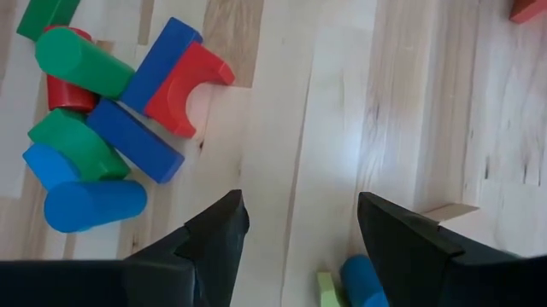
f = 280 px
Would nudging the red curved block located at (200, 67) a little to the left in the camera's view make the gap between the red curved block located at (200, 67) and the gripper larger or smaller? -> larger
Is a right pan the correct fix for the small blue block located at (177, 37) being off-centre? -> no
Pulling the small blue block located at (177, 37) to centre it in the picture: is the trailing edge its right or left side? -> left
